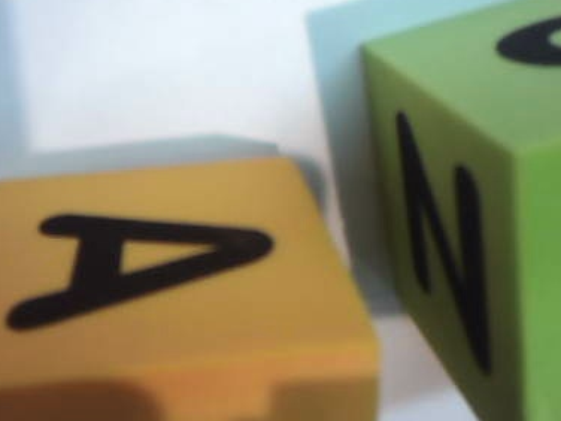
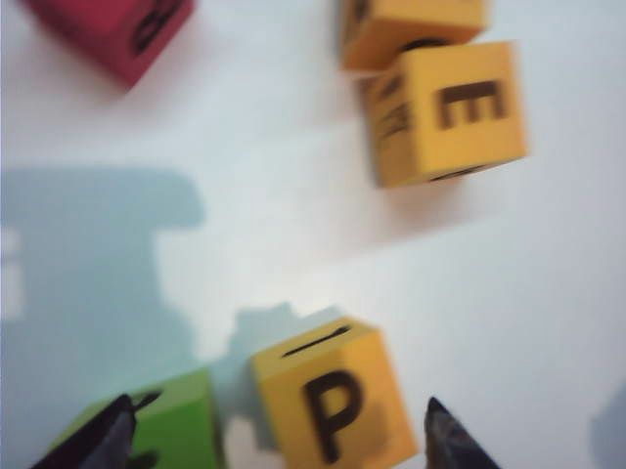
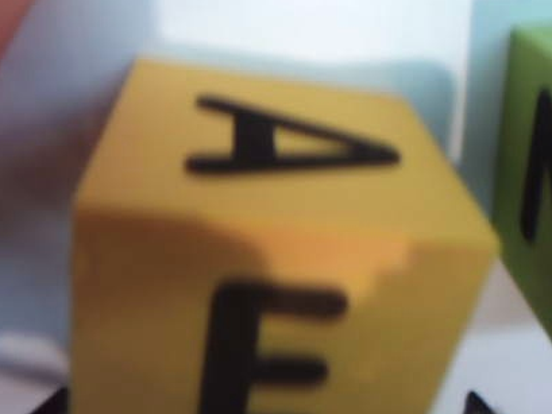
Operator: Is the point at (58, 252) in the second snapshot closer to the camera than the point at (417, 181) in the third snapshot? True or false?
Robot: false
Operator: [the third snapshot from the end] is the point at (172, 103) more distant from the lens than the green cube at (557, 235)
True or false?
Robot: true
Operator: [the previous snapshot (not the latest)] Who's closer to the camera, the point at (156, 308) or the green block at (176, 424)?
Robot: the green block at (176, 424)
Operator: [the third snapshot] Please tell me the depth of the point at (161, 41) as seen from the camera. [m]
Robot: 0.108 m
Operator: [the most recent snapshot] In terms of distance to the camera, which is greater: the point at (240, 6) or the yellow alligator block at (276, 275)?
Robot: the point at (240, 6)
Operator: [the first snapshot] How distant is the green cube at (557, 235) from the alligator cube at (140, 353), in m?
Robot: 0.044 m
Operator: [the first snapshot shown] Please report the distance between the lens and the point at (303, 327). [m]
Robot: 0.072 m
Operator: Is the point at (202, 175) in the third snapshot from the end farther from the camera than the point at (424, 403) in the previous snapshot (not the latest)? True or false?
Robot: false
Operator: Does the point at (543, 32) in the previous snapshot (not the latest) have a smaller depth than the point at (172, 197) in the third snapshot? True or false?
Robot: false
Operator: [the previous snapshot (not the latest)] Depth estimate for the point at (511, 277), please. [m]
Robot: 0.241 m
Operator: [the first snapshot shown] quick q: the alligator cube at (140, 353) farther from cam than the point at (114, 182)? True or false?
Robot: false
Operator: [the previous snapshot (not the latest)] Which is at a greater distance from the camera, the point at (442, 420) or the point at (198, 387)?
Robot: the point at (198, 387)
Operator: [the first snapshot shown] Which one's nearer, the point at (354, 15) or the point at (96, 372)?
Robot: the point at (96, 372)
